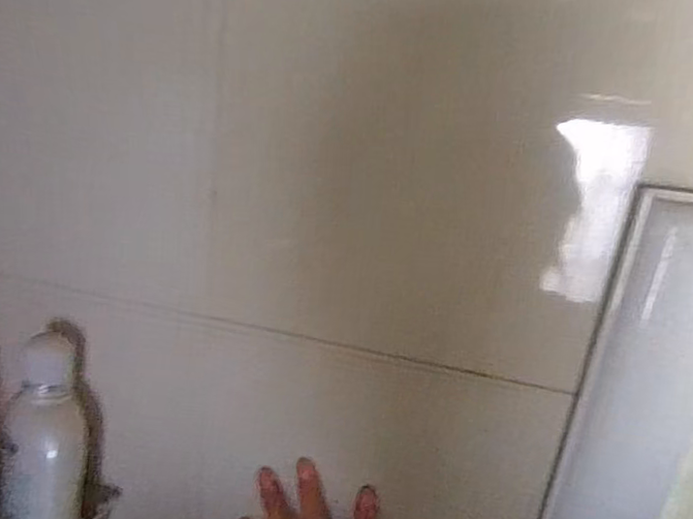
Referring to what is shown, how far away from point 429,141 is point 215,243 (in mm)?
158

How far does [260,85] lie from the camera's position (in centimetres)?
39.4

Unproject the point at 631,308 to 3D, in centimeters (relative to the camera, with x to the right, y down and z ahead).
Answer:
(15.3, 2.9, 34.3)

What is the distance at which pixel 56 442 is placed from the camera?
42.3cm

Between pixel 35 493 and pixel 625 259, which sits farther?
pixel 35 493

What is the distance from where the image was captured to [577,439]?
0.364m

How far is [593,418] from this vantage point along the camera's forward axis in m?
0.359

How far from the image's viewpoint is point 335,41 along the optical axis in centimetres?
39.9

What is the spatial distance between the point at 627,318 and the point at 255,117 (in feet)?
0.819

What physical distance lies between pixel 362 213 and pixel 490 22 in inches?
5.40

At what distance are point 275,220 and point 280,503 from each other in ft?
0.664

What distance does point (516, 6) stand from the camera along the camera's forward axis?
394 mm

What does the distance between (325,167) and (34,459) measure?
0.968ft

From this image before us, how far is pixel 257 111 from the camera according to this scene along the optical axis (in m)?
0.398

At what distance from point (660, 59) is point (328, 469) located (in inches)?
12.83

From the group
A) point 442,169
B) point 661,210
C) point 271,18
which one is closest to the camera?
point 661,210

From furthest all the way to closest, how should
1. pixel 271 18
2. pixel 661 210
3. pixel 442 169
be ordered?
pixel 442 169
pixel 271 18
pixel 661 210

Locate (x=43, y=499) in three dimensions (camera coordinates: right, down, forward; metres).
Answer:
(-0.225, 0.177, 0.416)

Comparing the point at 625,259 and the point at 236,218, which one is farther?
the point at 236,218

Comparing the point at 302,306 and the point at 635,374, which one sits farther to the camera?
the point at 302,306

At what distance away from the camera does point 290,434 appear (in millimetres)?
440

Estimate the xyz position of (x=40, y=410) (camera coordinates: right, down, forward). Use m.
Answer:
(-0.224, 0.110, 0.419)

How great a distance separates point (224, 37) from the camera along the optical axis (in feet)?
1.236
